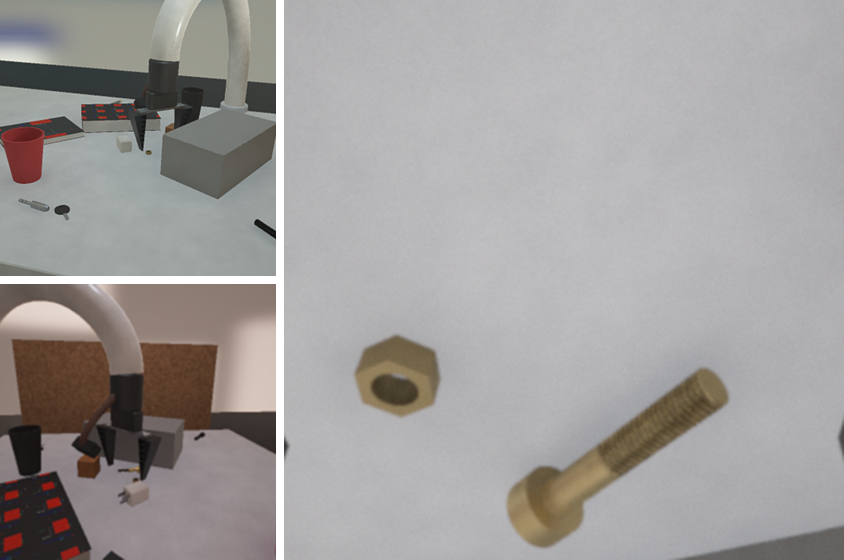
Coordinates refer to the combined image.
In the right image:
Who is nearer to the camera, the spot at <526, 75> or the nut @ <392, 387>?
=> Looks like the spot at <526, 75>.
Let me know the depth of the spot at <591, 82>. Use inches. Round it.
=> The camera is 3 inches from the spot at <591, 82>.
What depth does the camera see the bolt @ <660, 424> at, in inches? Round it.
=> 5 inches.
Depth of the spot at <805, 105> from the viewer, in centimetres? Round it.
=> Estimated at 9 centimetres.
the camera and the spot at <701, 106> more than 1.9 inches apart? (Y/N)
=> Y
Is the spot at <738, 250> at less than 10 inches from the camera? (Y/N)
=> Y
